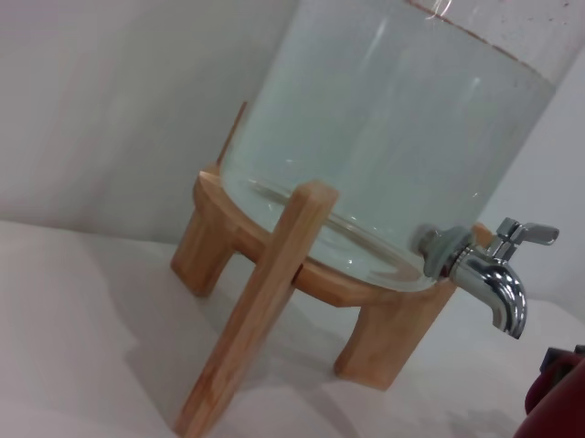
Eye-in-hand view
<question>camera to pixel (375, 210) distance pls</question>
<answer>292 mm.</answer>
<question>What's the distance to pixel (502, 400) from the camera position?</question>
<answer>476 mm.</answer>
<question>Please tell me the depth of pixel (13, 295) as seen from the camera.</question>
<answer>307 mm.</answer>
<question>How far away does pixel (59, 125) sit from the point where this was shot?</question>
<answer>359 mm.</answer>
<question>Give the 3D distance separating pixel (334, 218) and pixel (375, 210).</question>
<answer>23 mm.</answer>
<question>Quick one: depth of pixel (46, 408)?</question>
<answer>250 mm.</answer>
<question>How far does pixel (334, 218) lie from the point of view of this shot?</question>
<answer>300 mm.</answer>
<question>what depth is pixel (566, 271) at</question>
<answer>821 mm.</answer>
